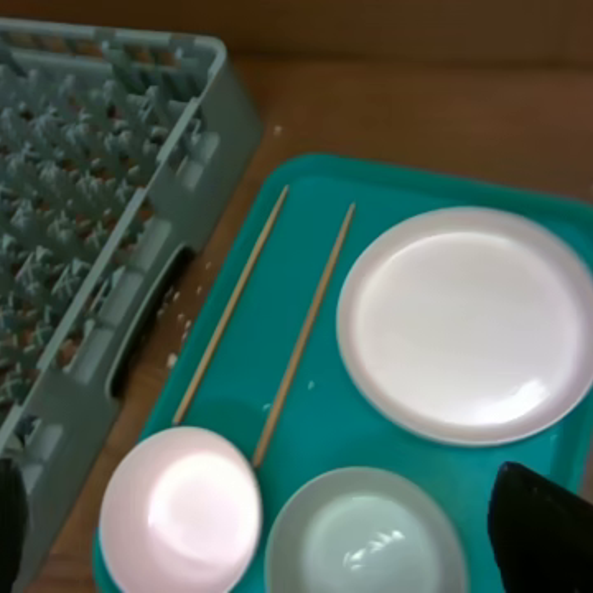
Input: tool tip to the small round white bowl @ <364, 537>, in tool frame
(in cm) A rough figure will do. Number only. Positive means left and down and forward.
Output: -7, +23, +19
